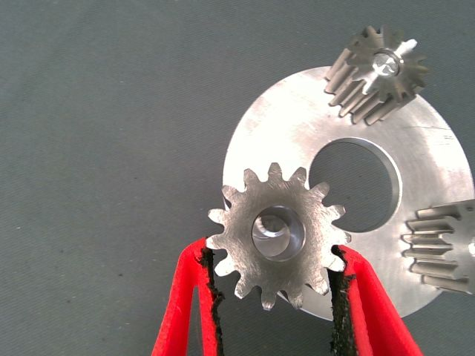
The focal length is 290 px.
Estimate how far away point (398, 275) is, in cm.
14.0
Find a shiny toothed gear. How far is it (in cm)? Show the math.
Pixel: (295, 211)
Opposite edges: (220, 275), (323, 206)
Size in pixels = sqrt((323 - 220)^2 + (275 - 206)^2) = 124 px
Physical size: about 3.6 cm
Depth = focal length * physical size / size in pixels = 290 * 3.6 / 124 = 8.4 cm
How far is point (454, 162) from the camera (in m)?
0.156
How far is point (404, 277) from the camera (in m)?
0.140
